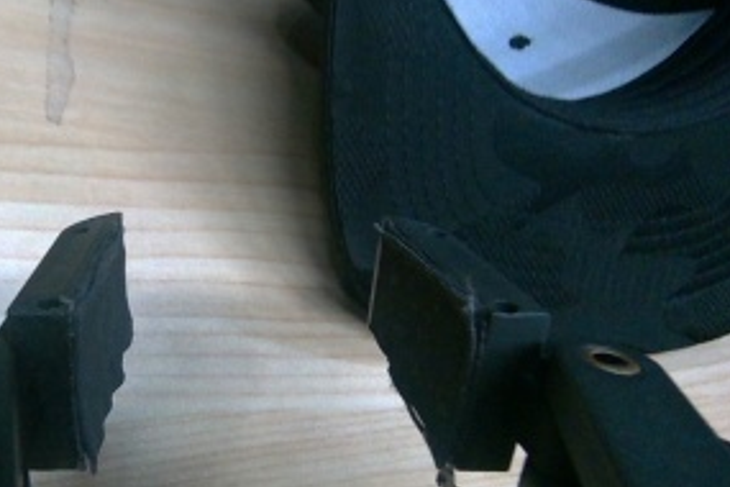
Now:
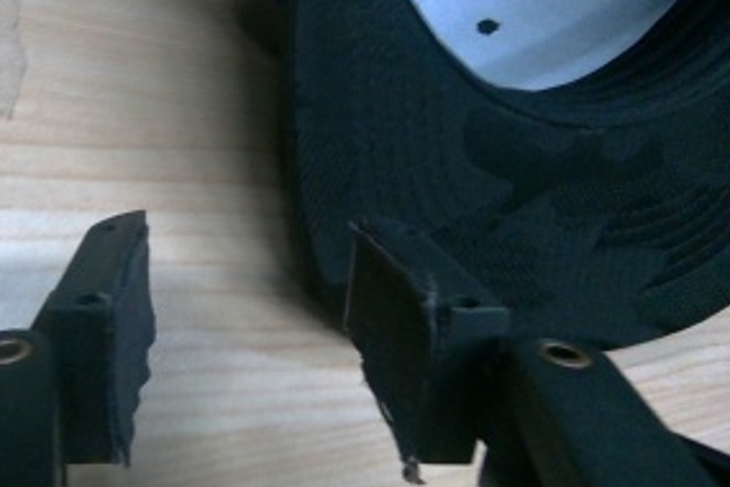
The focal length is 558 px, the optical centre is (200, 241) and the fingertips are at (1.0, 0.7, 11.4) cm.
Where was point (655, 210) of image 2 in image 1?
[685, 218]
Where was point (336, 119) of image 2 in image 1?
[370, 110]
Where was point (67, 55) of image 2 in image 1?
[113, 67]
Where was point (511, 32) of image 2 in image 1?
[542, 48]
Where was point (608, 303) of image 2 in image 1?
[635, 308]
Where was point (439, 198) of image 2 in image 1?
[467, 194]
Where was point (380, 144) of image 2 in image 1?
[411, 138]
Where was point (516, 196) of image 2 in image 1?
[543, 196]
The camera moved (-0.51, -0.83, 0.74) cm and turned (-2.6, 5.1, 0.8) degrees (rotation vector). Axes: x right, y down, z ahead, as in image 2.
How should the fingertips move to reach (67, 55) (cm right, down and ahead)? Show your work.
Match in image 1: (113, 67)
Lens distortion: small
With the camera's turn undone = (113, 67) rotated by (2.6, -5.1, -0.8) degrees = (57, 37)
Parallax in y = 37 − 55 = -18 px
Pixels from centre = 37 − 241 = -204 px
Depth = (focal length × move down − pixels from centre × move ahead) ÷ parallax = (558 × (-0.83) − (-204) × 0.74) ÷ (-18) = (-463.14 − (-150.96)) ÷ (-18) = -312.18 ÷ (-18) = 17.3 cm
Right of the camera = (x − centre x) × depth ÷ focal length = (67 − 200) × 17.3 ÷ 558 = -4.1 cm
Down from the camera = (y − centre y) × depth ÷ focal length = (55 − 241) × 17.3 ÷ 558 = -5.8 cm
From the fingertips = (right, down, depth) − fingertips = (-4.1, -5.8, 17.3) − (1.0, 0.7, 11.4) = (-5.1, -6.5, 5.9) cm
Between the fingers? no
